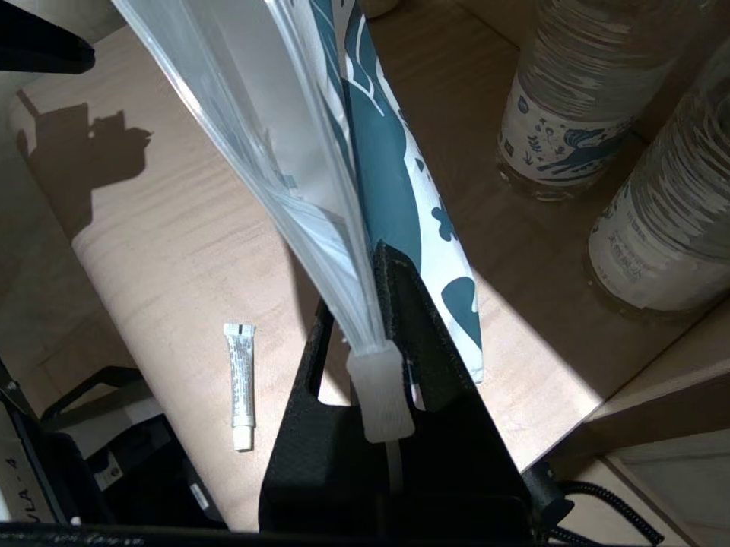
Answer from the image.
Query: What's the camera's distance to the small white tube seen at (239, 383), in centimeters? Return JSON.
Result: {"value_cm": 28.4}
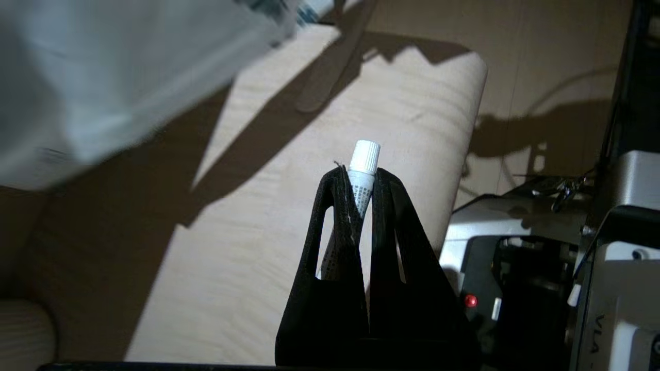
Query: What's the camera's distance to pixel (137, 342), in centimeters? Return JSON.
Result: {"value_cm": 26.6}
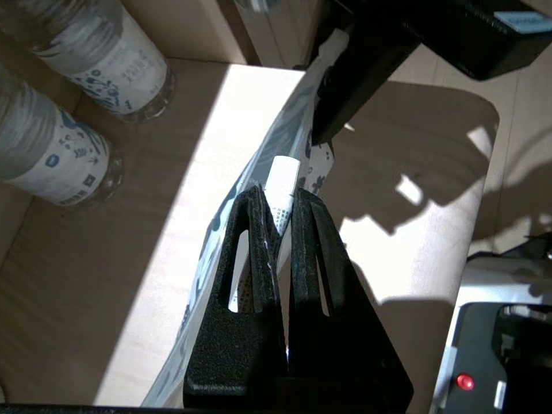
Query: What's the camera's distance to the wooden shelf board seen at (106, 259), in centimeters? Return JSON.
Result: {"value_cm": 29.4}
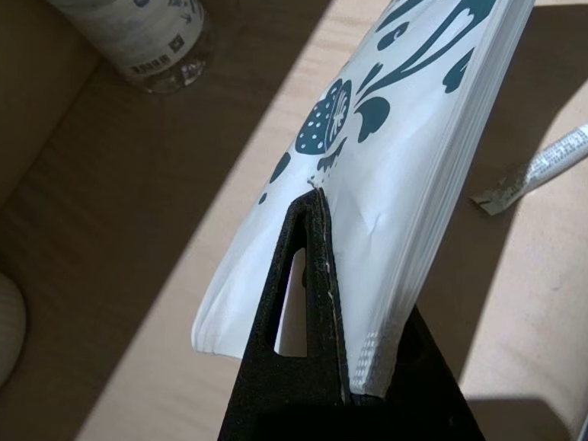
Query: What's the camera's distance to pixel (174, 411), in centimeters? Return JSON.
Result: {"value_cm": 24.9}
